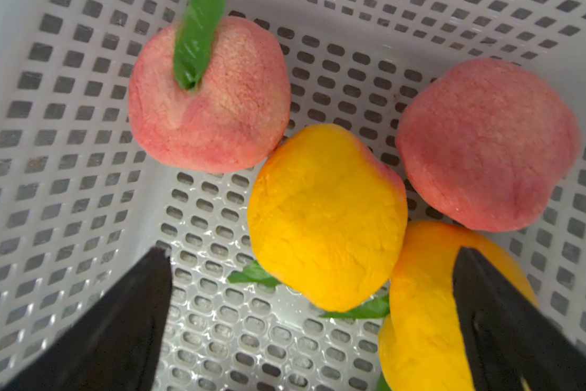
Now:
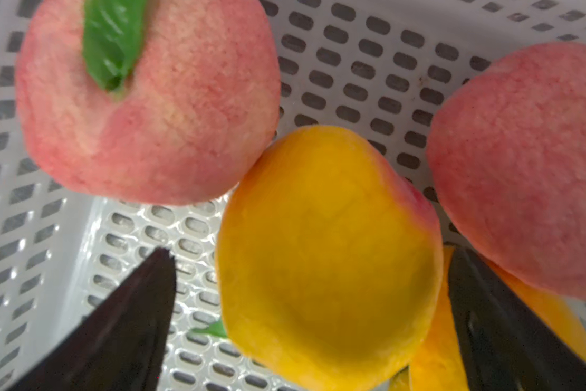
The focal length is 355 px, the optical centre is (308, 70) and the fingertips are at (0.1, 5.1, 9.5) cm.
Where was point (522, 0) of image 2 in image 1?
[454, 33]
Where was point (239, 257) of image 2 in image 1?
[265, 199]
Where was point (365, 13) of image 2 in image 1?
[352, 50]
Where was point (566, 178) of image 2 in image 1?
[472, 136]
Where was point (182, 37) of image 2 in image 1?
[231, 56]
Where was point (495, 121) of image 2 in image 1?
[430, 107]
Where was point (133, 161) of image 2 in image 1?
[202, 128]
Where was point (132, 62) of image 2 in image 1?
[202, 72]
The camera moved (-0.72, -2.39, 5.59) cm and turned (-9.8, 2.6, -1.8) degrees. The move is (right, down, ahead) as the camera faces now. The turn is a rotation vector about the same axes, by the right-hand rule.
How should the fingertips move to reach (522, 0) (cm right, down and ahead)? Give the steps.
Match in image 1: (454, 33)
Lens distortion: small
Corrected for the turn = (454, 33) rotated by (9.8, -2.6, 1.8) degrees = (442, -24)
Disparity in x = 442 - 522 = -80 px
Pixels from centre = 442 - 308 = 134 px
Depth = (focal length * move right - pixels from centre * move ahead) / disparity = (355 * (-0.72) - 134 * 5.59) / (-80) = (-255.6 - 749.06) / (-80) = -1004.66 / (-80) = 12.6 cm
Right of the camera ~ 7.6 cm
Down from the camera ~ -2.3 cm
Offset = (right, down, depth) - fingertips = (7.6, -2.3, 12.6) - (0.1, 5.1, 9.5) = (7.5, -7.4, 3.1) cm
Would closing now pinch that exact spot? no
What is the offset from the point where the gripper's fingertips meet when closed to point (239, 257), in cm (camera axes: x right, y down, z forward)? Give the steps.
Match in image 1: (265, 199)
Lens distortion: small
Corrected for the turn = (265, 199) rotated by (9.8, -2.6, 1.8) degrees = (248, 133)
Disparity in y = 133 - 257 = -124 px
Pixels from centre = 133 - 70 = 63 px
Depth = (focal length * move down - pixels from centre * move ahead) / disparity = (355 * (-2.39) - 63 * 5.59) / (-124) = (-848.45 - 352.17) / (-124) = -1200.62 / (-124) = 9.7 cm
Right of the camera ~ -1.9 cm
Down from the camera ~ 4.8 cm
Offset = (right, down, depth) - fingertips = (-1.9, 4.8, 9.7) - (0.1, 5.1, 9.5) = (-2.0, -0.3, 0.2) cm
Would closing now pinch that exact spot? yes
